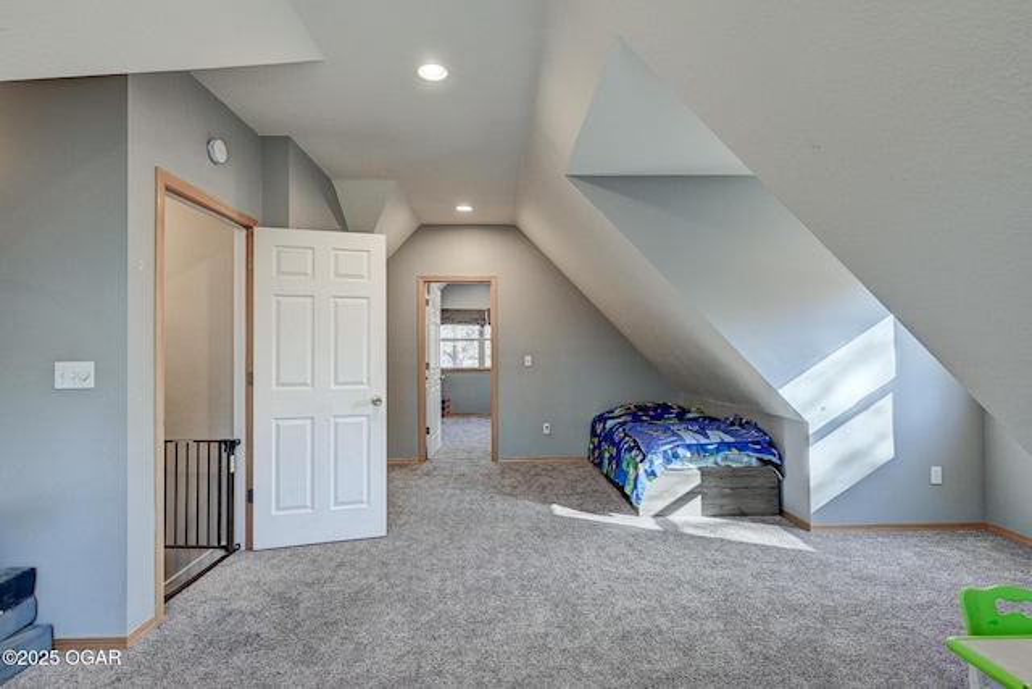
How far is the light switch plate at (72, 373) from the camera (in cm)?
205.9
